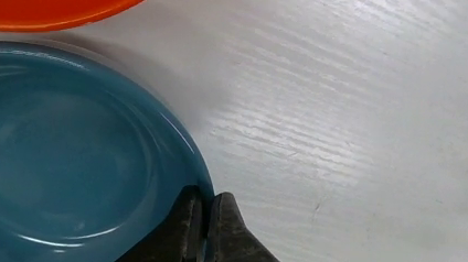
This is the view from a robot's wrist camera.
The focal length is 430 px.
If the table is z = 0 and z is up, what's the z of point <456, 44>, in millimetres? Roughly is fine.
0
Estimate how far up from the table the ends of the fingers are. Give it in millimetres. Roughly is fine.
36
